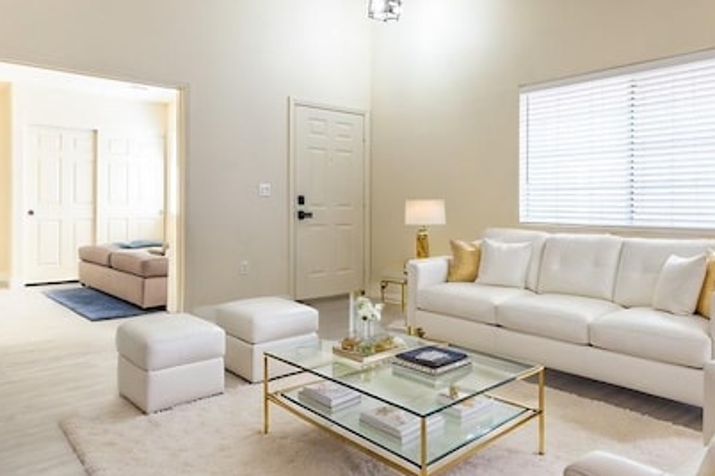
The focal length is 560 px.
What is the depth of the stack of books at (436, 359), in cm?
253.7
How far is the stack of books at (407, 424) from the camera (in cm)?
218.2
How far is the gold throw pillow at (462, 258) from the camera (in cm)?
432.0
